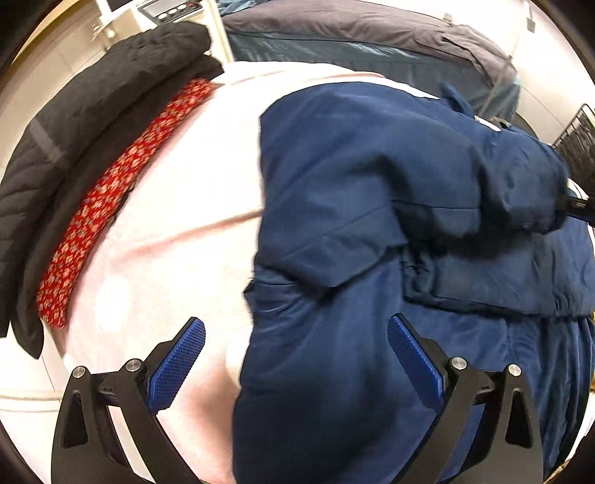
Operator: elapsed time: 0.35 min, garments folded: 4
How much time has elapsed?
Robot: 0.35 min
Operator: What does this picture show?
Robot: A gripper with two blue-padded fingers is above a navy blue garment lying on a pale pink cloth-covered surface.
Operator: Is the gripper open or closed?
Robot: It is open.
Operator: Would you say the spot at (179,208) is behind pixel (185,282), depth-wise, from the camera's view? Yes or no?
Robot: Yes
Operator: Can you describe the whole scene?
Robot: A navy blue garment is partly folded on a surface covered with a pale pink cloth, with an open two-fingered gripper in front of it. Dark quilted fabric and a red patterned fabric lie to the left. More grey and dark teal fabric can be seen in the background at the top.
